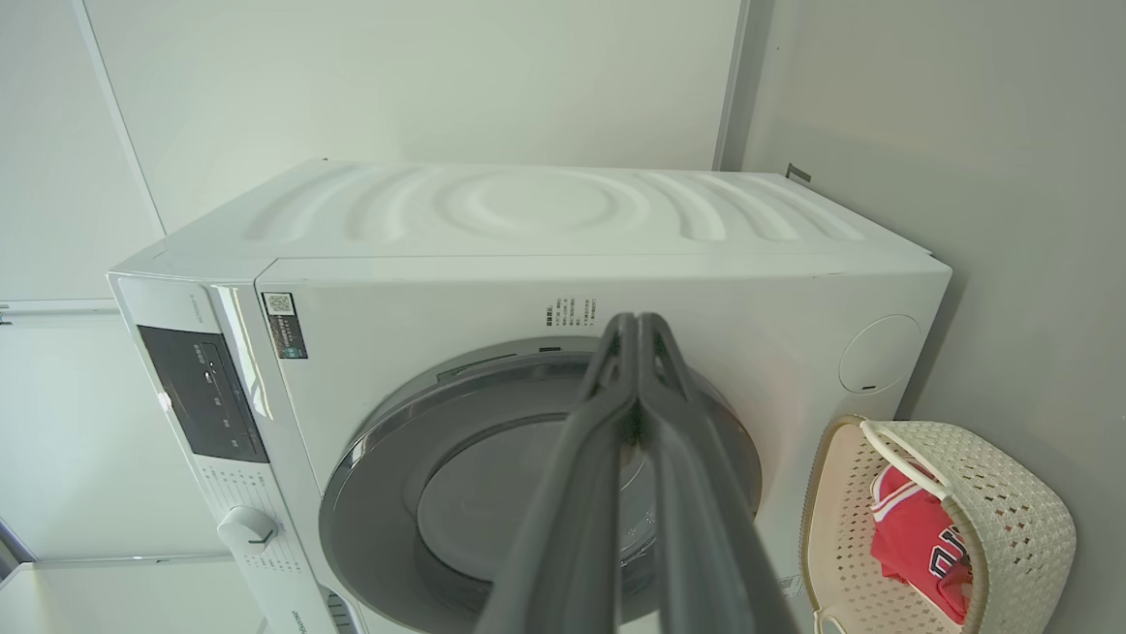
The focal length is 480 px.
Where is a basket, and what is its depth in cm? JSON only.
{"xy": [1010, 516], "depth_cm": 39.1}
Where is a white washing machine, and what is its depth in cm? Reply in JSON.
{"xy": [368, 315], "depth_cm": 41.4}
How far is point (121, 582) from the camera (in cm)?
115.9
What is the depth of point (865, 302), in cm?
46.4
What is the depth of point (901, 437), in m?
0.476
